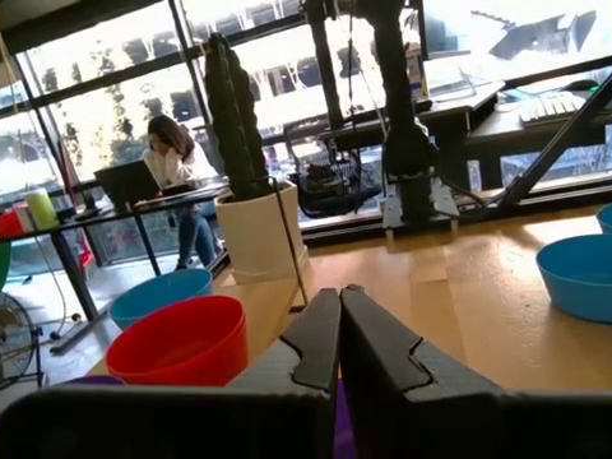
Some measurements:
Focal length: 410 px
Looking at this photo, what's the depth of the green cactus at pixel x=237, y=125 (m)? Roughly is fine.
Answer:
About 0.60m
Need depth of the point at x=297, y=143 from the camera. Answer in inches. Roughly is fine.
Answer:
About 129in
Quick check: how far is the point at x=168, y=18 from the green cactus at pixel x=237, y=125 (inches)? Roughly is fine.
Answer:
About 119in
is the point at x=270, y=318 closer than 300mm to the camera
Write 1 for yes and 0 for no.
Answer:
0
